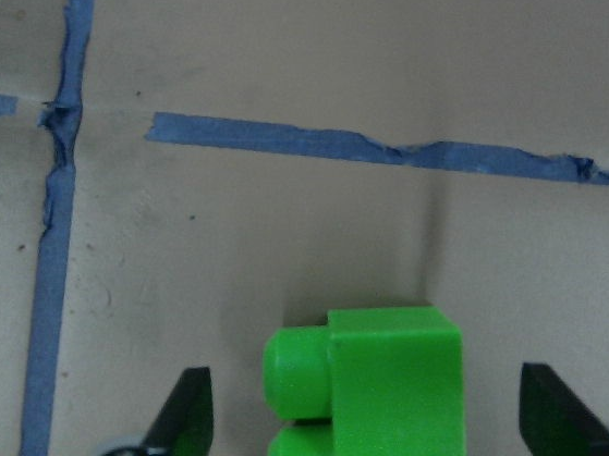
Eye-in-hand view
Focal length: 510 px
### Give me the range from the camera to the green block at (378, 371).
Somewhere near 142 millimeters.

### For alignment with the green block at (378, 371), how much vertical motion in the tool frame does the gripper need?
Estimate: 10 millimeters up.

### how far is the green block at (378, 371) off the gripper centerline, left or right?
Looks like 3 millimeters right.

